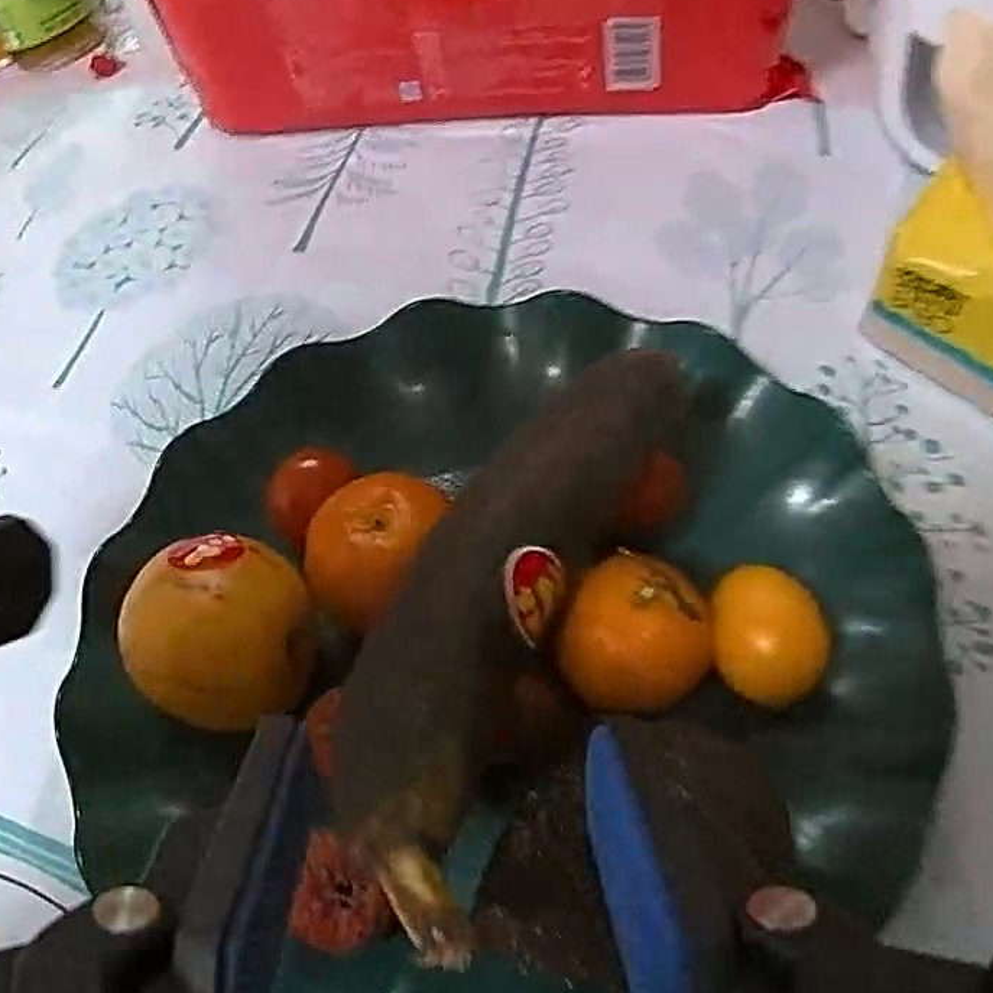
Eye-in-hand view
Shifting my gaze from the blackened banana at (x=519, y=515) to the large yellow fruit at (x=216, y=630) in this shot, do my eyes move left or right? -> left
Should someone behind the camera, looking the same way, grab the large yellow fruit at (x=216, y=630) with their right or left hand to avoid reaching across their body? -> left
